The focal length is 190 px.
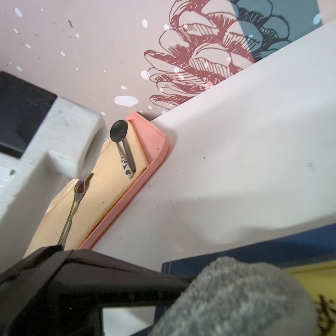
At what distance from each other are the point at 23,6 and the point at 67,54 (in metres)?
0.077

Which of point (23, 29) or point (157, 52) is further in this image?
point (23, 29)

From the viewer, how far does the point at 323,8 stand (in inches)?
7.49

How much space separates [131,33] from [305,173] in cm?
27.4

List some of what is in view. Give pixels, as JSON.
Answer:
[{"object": "cloth", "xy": [236, 300]}]

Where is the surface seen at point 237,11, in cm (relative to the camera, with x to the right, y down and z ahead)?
(7.9, -16.6, 21.6)

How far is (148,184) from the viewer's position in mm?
252

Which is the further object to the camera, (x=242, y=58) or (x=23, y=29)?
(x=23, y=29)

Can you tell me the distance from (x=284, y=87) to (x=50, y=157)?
18.9 cm

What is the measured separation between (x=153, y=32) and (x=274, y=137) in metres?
0.213

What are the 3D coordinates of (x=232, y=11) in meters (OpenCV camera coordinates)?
(0.074, -0.167, 0.217)

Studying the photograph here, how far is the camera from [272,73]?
0.194m

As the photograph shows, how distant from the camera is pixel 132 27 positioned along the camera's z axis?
267 millimetres

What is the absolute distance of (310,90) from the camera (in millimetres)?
148

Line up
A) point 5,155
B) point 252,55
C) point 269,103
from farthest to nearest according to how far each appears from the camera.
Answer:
point 252,55, point 269,103, point 5,155

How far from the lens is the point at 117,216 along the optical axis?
263 millimetres

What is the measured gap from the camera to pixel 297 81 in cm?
16.5

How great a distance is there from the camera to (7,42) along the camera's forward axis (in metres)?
0.386
